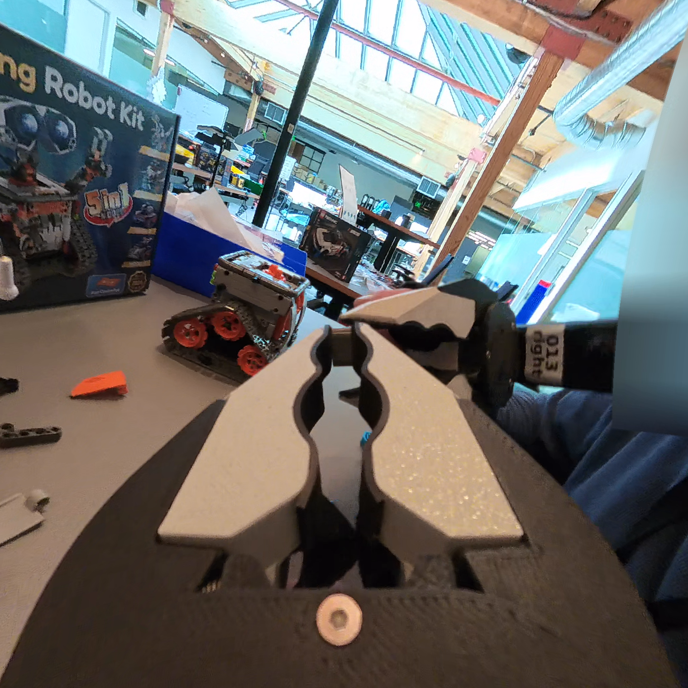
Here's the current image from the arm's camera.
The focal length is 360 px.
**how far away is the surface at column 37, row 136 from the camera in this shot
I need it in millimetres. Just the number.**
315

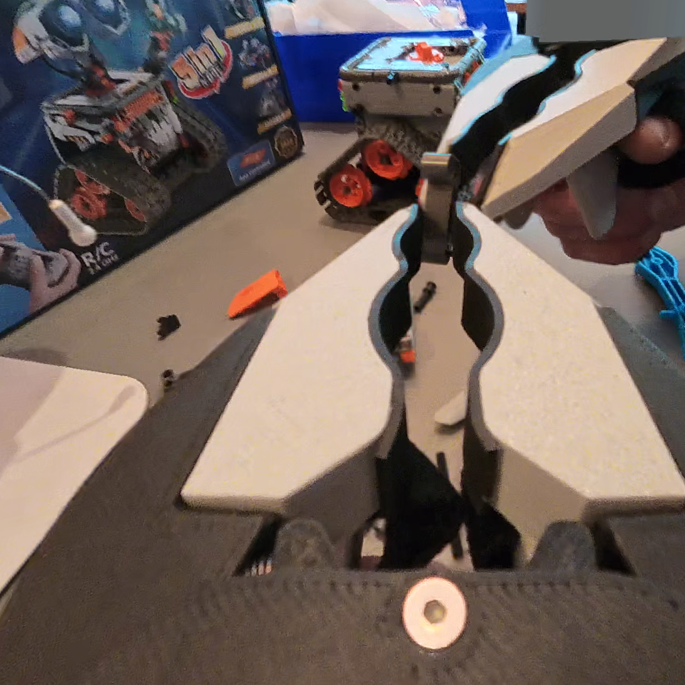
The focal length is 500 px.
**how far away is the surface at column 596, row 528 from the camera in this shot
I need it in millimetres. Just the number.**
61

